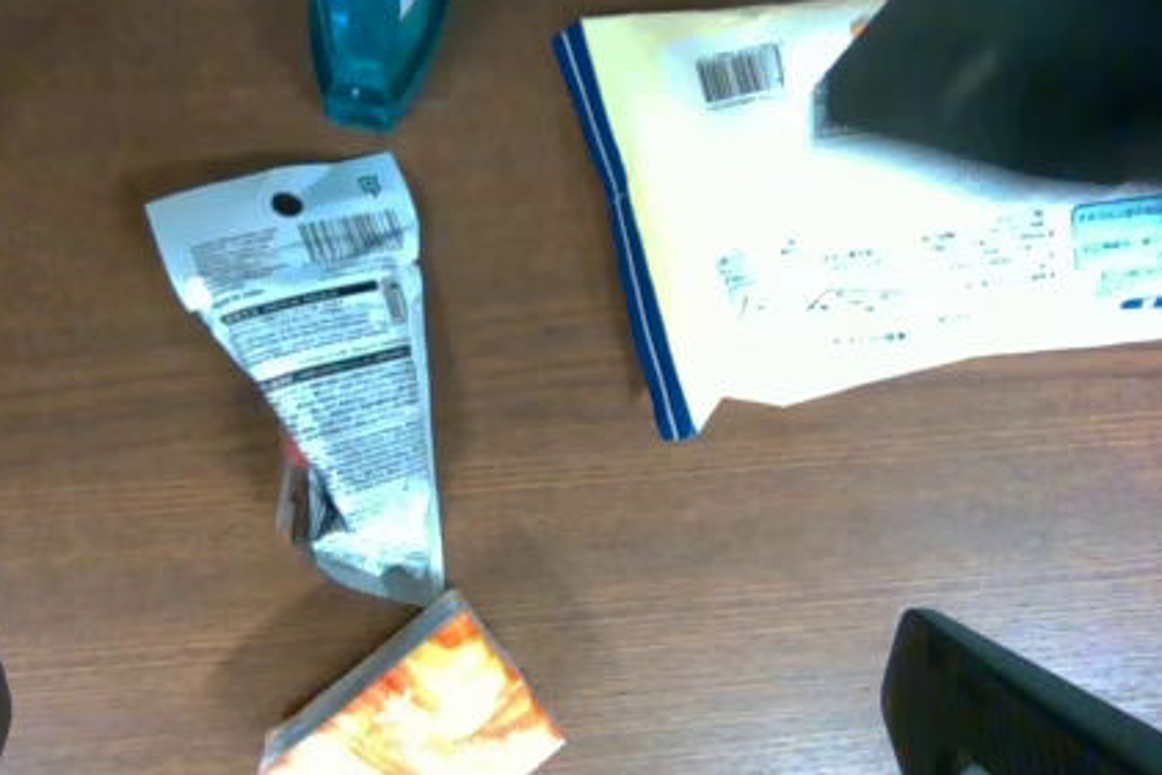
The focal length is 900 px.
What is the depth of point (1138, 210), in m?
0.275
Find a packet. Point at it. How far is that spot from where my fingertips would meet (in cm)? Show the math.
Where the fingertips would meet: at (443, 665), depth ≈ 9.5 cm
Packet: at (288, 241), depth ≈ 26.4 cm
Forward = object depth - fingertip depth = 26.4 - 9.5 = 16.9 cm
Right of the fingertips ≈ -4.7 cm
Down from the fingertips ≈ -6.5 cm
Distance = √(forward² + right² + down²) = √(16.9² + (-4.7)² + (-6.5)²) = 18.7 cm
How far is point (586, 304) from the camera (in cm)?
29.4
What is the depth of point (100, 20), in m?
0.286
